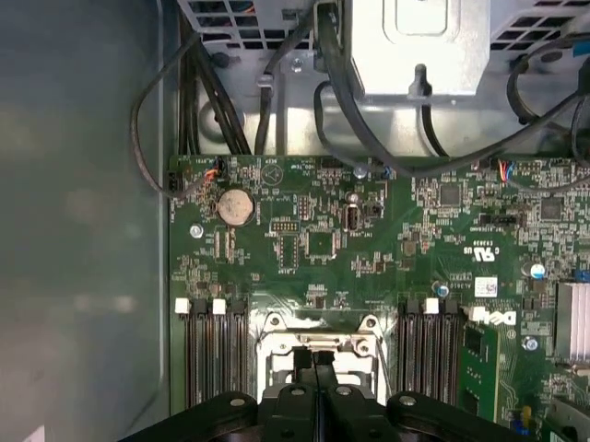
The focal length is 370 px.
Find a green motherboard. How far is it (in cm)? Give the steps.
Pixel: (323, 243)
Edge pixels: (169, 288), (569, 298)
Size in the image = √((569 − 169)² + (298 − 288)²) = 400 px
True size ≈ 22.9 cm
Distance = focal length × true size ÷ size in the image = 370 × 22.9 ÷ 400 = 21.2 cm
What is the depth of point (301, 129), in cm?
22.4
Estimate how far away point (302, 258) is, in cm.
21.3
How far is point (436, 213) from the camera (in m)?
0.210
